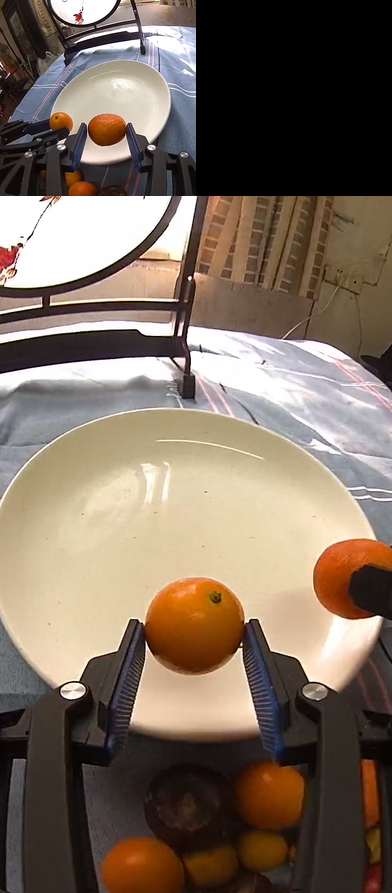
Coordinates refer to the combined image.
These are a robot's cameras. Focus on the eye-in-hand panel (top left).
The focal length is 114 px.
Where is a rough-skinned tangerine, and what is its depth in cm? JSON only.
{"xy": [107, 129], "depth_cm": 10.7}
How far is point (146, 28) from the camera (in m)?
0.48
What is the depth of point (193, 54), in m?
0.27
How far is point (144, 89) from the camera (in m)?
0.23
